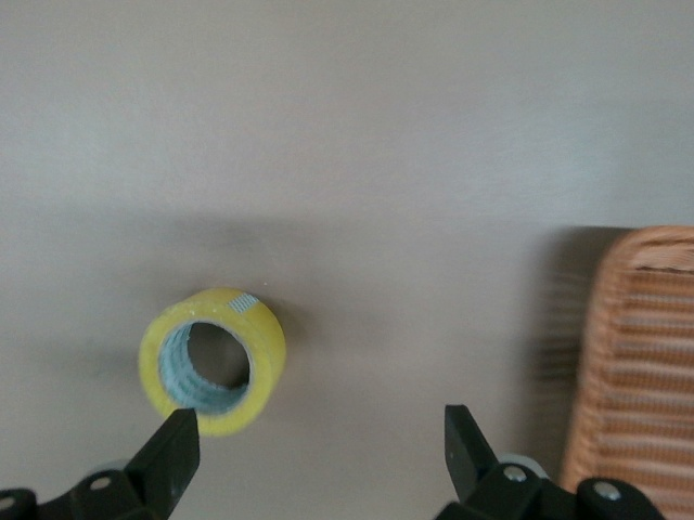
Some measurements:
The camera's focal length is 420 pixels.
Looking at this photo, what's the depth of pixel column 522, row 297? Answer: 32.8 cm
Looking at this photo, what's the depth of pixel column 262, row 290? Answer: 34.9 cm
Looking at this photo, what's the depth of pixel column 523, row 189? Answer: 31.8 cm
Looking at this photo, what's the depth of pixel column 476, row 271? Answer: 32.9 cm
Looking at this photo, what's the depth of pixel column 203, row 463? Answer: 36.6 cm
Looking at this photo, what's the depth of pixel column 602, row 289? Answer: 27.5 cm
